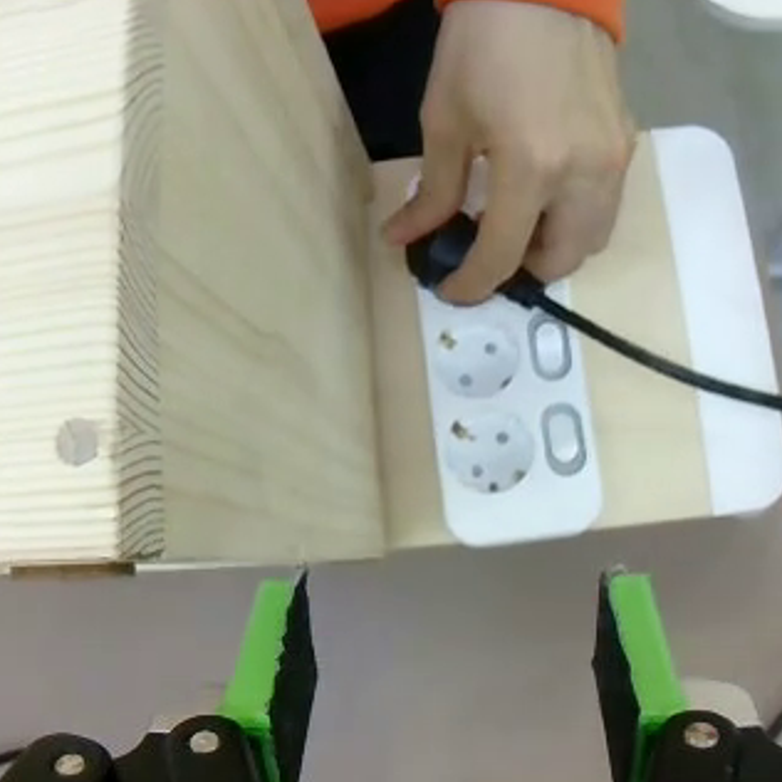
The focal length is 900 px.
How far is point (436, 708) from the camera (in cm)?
45.3
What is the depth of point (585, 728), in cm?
44.3
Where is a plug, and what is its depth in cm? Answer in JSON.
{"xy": [441, 248], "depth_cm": 37.7}
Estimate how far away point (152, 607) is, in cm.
47.8
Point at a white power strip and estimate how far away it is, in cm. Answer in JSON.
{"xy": [508, 384], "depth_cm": 39.2}
